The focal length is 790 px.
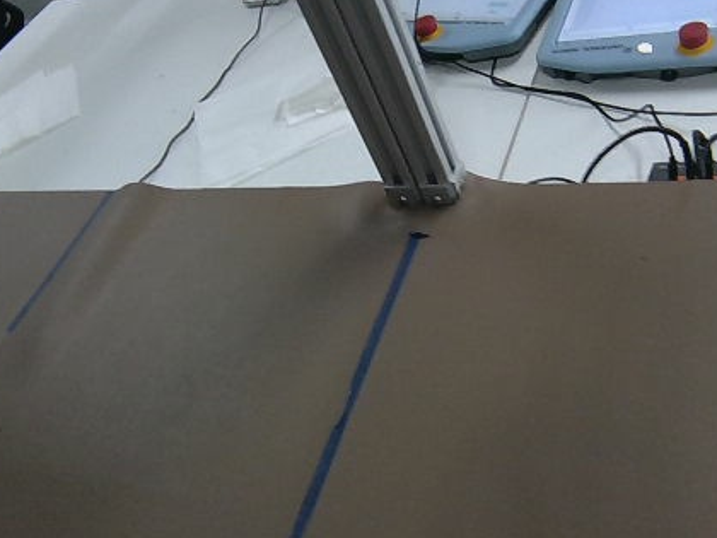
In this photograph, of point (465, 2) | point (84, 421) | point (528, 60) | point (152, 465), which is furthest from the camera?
point (465, 2)

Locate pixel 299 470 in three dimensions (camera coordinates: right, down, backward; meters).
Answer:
(-0.040, 0.138, -0.550)

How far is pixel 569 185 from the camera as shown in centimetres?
62.7

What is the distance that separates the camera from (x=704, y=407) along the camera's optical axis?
0.467 metres

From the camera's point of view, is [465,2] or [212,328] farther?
[465,2]

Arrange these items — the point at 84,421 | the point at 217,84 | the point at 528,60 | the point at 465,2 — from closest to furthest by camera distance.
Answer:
1. the point at 84,421
2. the point at 528,60
3. the point at 465,2
4. the point at 217,84

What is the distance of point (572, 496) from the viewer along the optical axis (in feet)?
1.521

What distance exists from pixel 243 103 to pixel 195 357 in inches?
21.73

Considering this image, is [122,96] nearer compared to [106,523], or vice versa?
[106,523]

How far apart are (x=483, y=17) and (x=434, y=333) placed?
0.545 m

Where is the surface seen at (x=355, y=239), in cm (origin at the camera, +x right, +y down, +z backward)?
(-0.2, -2.5, -68.5)

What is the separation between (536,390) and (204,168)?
2.139 ft

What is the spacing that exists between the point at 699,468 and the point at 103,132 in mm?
1023

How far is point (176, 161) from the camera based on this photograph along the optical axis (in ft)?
3.557

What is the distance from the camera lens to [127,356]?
69.6cm

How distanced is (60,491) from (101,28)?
3.680 ft

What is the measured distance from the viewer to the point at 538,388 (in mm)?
519

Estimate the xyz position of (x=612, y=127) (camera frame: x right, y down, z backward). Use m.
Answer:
(0.262, -0.146, -0.802)

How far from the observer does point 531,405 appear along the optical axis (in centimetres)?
51.3

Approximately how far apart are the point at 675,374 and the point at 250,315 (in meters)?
0.343

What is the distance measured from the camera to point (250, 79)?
3.802 ft

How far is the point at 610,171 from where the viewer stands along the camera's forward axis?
75.7cm

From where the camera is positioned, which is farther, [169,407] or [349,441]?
[169,407]
